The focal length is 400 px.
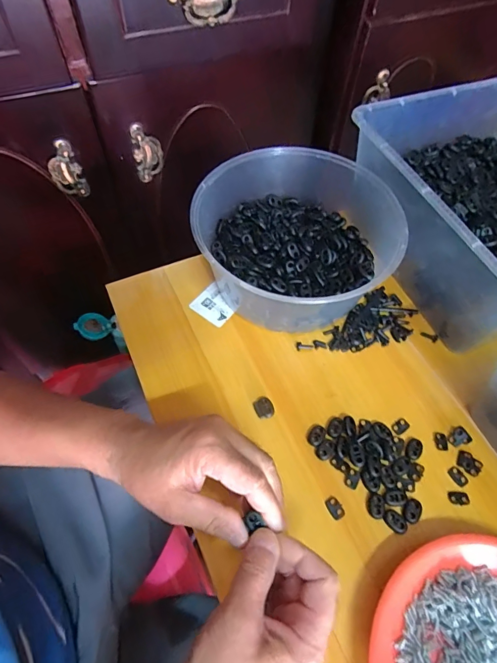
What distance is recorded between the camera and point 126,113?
20.98 inches

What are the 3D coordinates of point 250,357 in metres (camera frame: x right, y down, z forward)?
(0.002, 0.029, 0.450)

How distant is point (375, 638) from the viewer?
0.306 m

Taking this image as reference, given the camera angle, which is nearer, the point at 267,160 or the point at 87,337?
the point at 267,160

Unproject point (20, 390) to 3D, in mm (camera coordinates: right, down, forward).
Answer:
(-195, 51, 348)

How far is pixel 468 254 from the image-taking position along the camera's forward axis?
17.07 inches

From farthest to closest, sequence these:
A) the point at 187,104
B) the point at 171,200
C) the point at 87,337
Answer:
1. the point at 87,337
2. the point at 171,200
3. the point at 187,104

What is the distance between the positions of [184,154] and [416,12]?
363 millimetres

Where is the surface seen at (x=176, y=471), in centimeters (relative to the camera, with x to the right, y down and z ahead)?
(-5.2, 10.0, 29.0)

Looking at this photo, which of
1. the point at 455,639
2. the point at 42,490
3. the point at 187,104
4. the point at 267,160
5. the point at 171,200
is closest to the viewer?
the point at 455,639

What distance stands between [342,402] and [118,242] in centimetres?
48.4

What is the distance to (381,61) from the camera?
0.574 metres

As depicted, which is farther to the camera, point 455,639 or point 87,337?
point 87,337

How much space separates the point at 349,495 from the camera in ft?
1.245

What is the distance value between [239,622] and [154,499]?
0.096 m

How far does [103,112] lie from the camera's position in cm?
52.0

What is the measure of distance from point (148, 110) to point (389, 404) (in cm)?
47.9

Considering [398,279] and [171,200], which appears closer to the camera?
[398,279]

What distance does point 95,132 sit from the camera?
53.9 centimetres

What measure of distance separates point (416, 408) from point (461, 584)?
0.159 m

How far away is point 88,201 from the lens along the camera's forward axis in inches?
24.30

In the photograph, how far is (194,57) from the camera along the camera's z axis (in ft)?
1.632

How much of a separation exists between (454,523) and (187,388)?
286mm
